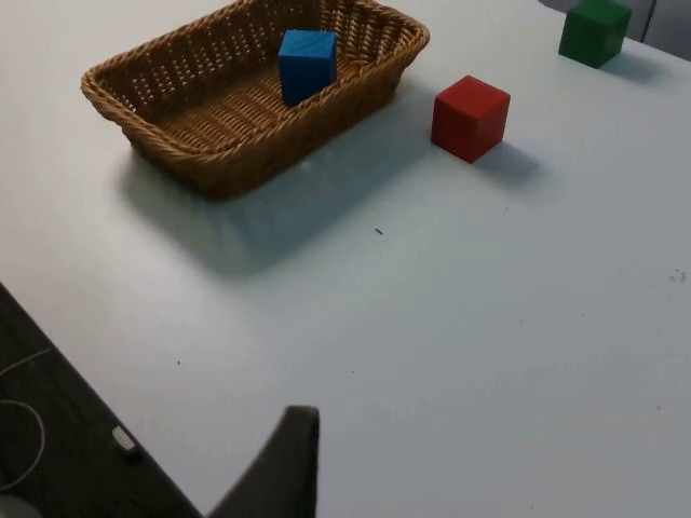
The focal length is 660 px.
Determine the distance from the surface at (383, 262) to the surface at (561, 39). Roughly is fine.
Estimated: 0.37 m.
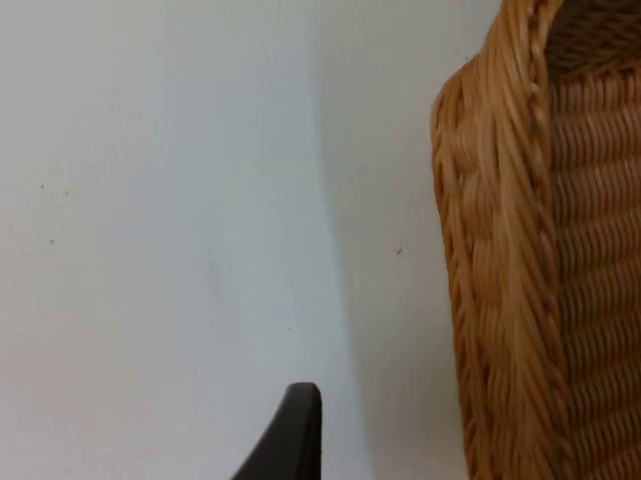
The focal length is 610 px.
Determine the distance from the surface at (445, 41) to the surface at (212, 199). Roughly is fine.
Estimated: 0.12 m.
